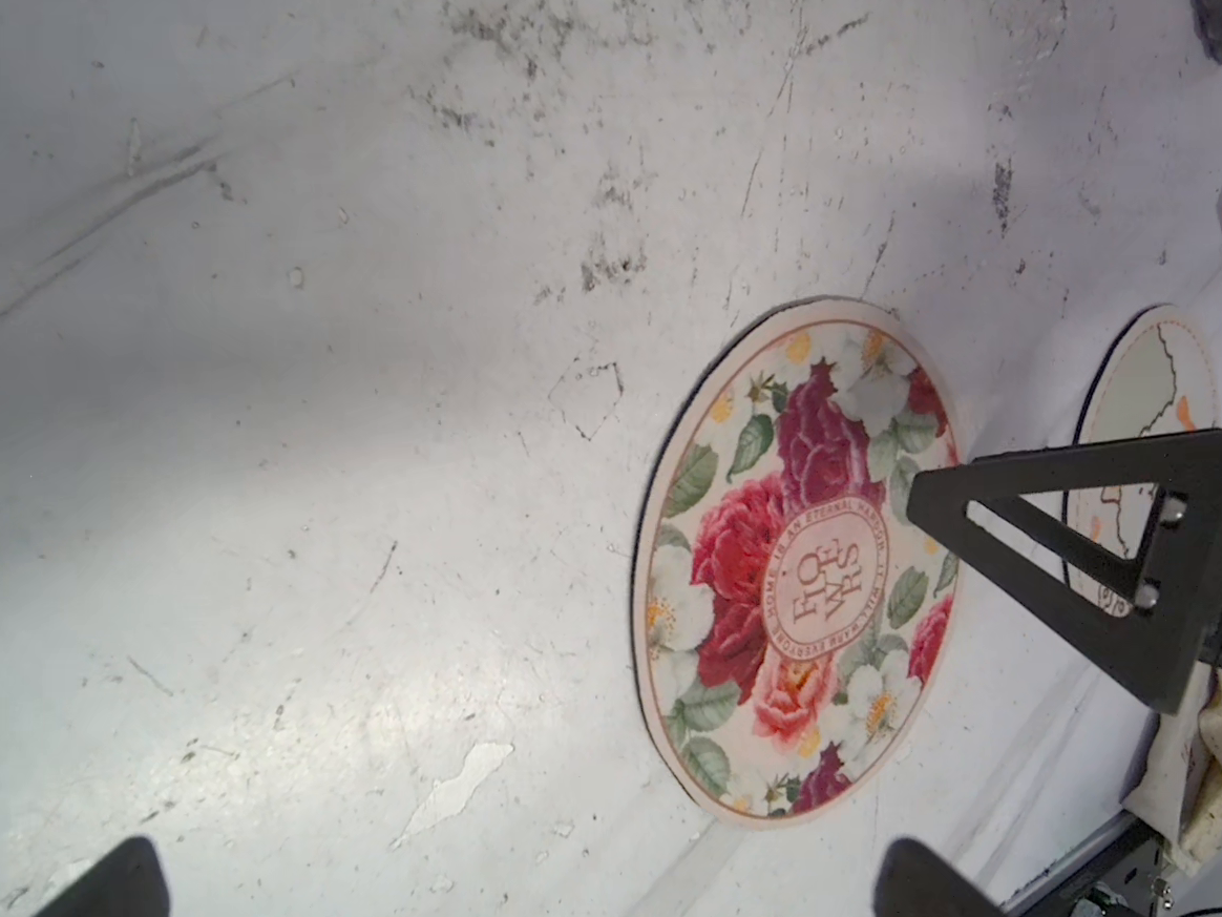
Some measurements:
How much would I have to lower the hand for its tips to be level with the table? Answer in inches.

I'd estimate 4 inches.

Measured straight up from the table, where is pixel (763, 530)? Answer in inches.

Its height is 0 inches.

